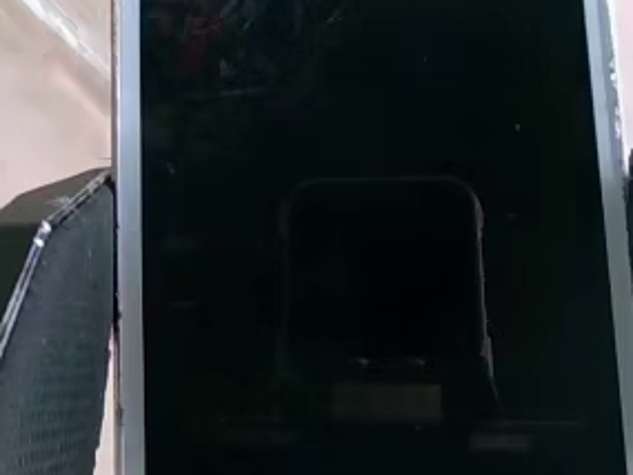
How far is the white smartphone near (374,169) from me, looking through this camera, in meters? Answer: 0.093 meters.
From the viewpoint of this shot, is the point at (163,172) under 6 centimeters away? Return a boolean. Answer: False
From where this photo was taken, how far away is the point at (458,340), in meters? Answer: 0.091 meters.
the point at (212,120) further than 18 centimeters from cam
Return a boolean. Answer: False
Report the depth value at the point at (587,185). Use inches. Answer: 3.7 inches.
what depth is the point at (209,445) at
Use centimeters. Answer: 9.1 centimeters.
